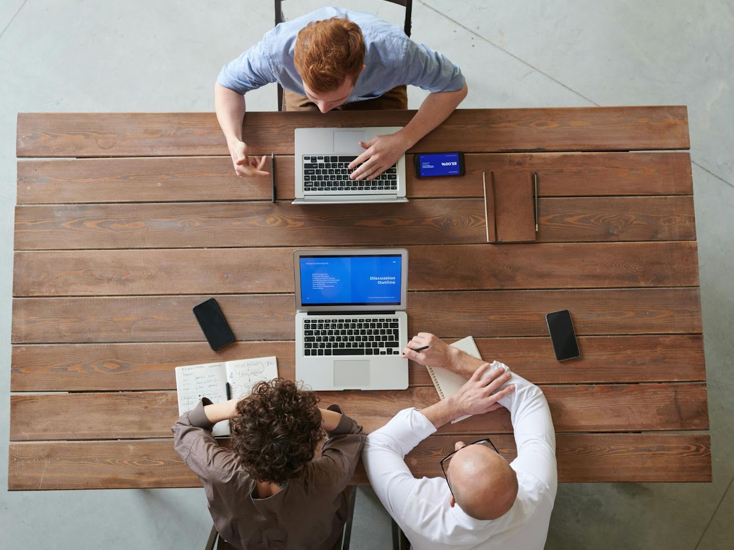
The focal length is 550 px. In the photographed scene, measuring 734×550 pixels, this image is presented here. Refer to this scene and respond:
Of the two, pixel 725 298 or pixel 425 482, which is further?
pixel 725 298

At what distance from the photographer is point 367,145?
1841 millimetres

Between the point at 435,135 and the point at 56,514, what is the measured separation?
2355mm

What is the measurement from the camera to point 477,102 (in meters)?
2.79

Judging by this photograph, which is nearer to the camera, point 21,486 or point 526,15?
point 21,486

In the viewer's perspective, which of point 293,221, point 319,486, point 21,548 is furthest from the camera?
point 21,548

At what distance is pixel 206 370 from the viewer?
1806 mm

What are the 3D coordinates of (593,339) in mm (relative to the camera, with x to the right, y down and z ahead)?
(754, 214, 1838)

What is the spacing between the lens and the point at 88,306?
1833 millimetres

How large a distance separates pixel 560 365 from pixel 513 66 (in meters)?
1.68

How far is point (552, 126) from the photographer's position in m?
1.90

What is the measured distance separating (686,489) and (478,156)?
1847 mm

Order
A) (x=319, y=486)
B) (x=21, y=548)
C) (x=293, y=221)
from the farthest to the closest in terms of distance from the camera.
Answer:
1. (x=21, y=548)
2. (x=293, y=221)
3. (x=319, y=486)

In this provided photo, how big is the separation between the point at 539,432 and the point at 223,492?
97cm

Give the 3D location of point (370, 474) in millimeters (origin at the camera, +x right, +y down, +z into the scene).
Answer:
(10, 621, 1704)

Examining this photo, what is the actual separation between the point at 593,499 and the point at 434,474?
3.78ft

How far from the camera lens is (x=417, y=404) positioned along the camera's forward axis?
1807mm

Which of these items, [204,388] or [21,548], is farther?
[21,548]

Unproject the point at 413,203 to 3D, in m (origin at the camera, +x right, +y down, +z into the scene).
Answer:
(0.16, -0.24, 1.89)

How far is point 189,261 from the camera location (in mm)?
1853

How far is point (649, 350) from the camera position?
1.84 metres

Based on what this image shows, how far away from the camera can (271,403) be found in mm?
1518

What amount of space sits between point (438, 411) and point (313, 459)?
1.38 feet
